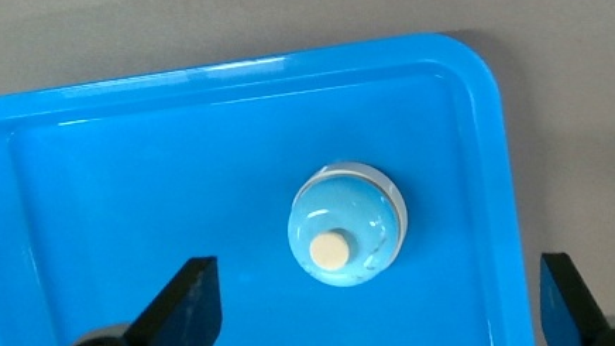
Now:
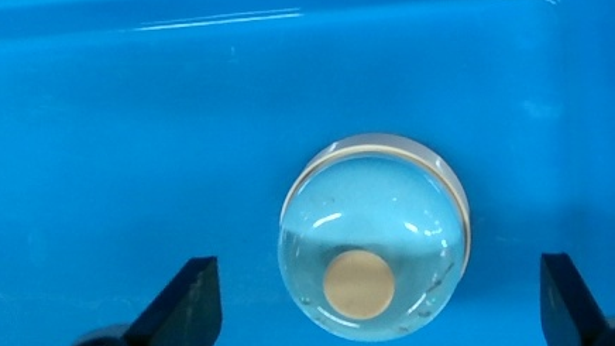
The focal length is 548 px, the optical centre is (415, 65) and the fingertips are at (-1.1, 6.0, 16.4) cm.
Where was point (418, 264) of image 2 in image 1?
[364, 239]
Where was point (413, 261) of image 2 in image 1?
[361, 238]
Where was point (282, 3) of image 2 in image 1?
[291, 85]
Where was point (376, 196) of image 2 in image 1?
[341, 200]
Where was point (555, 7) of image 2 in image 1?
[444, 82]
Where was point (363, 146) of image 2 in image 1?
[338, 170]
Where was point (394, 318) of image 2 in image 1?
[352, 270]
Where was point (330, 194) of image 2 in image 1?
[316, 199]
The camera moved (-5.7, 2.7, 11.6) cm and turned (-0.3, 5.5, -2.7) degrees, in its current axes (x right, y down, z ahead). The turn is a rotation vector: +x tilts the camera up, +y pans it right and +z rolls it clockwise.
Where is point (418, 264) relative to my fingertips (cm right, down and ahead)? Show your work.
Same point in image 1: (364, 239)
Lens distortion: small
Corrected for the turn = (364, 239) rotated by (0.3, -5.5, 2.7) degrees = (302, 234)
Disparity in x = 302 - 418 = -116 px
Pixels from centre = 302 - 415 = -113 px
Depth = (focal length × move right - pixels from centre × move ahead) / disparity = (548 × (-5.7) - (-113) × 11.6) / (-116) = (-3123.6 - (-1310.8)) / (-116) = -1812.8 / (-116) = 15.6 cm
Right of the camera = (x - centre x) × depth / focal length = (418 - 415) × 15.6 / 548 = 0.1 cm
Down from the camera = (y - centre y) × depth / focal length = (264 - 65) × 15.6 / 548 = 5.7 cm
From the fingertips = (right, down, depth) - fingertips = (0.1, 5.7, 15.6) - (-1.1, 6.0, 16.4) = (1.2, -0.3, -0.8) cm
Is that point where the fingertips would close? yes
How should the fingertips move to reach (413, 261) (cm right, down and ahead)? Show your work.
Same point in image 1: (361, 238)
Lens distortion: small
Corrected for the turn = (361, 238) rotated by (0.3, -5.5, 2.7) degrees = (299, 233)
Disparity in x = 299 - 413 = -114 px
Pixels from centre = 299 - 415 = -116 px
Depth = (focal length × move right - pixels from centre × move ahead) / disparity = (548 × (-5.7) - (-116) × 11.6) / (-114) = (-3123.6 - (-1345.6)) / (-114) = -1778 / (-114) = 15.6 cm
Right of the camera = (x - centre x) × depth / focal length = (413 - 415) × 15.6 / 548 = -0.1 cm
Down from the camera = (y - centre y) × depth / focal length = (261 - 65) × 15.6 / 548 = 5.6 cm
From the fingertips = (right, down, depth) - fingertips = (-0.1, 5.6, 15.6) - (-1.1, 6.0, 16.4) = (1.0, -0.4, -0.8) cm
Is that point where the fingertips would close? yes
